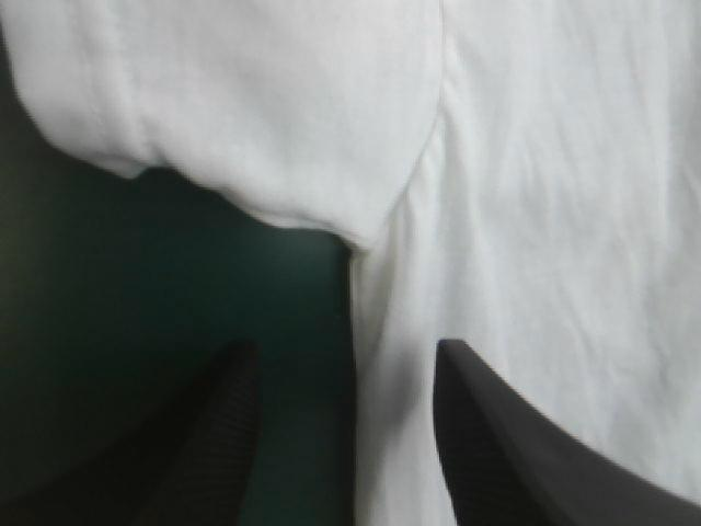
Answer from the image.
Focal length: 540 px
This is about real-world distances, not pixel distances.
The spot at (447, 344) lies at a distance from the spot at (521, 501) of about 0.05 m.
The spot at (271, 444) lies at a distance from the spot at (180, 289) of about 0.05 m.
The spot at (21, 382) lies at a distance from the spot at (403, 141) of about 0.10 m.
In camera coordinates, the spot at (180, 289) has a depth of 0.13 m.
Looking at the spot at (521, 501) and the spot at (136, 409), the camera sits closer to the spot at (521, 501).
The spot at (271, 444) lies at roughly 0.14 m from the camera.
